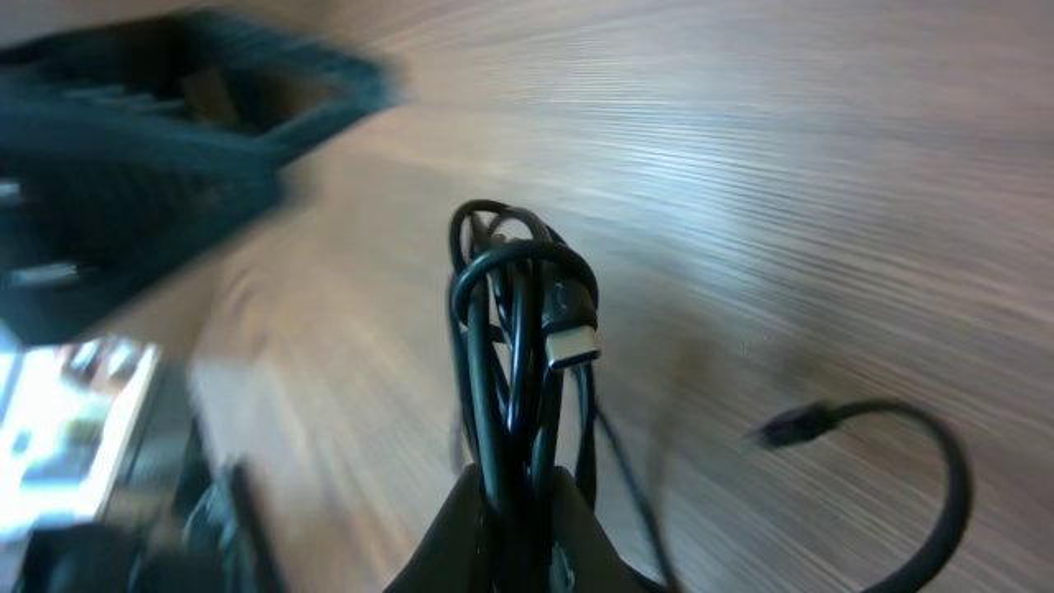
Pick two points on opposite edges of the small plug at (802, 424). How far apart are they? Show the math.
True span ≈ 2.6 cm
Endpoints: (756, 440), (833, 414)
Span in the image = √((833 − 756)² + (440 − 414)²) = 81 px
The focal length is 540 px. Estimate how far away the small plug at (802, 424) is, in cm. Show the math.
Depth = focal length × true span ÷ span in the image = 540 × 2.6 ÷ 81 = 17.3 cm
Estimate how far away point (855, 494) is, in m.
0.162
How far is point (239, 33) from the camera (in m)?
0.196
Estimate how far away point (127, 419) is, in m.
1.916
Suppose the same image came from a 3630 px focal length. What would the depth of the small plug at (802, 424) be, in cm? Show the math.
Depth = focal length × true span ÷ span in the image = 3630 × 2.6 ÷ 81 = 116.5 cm
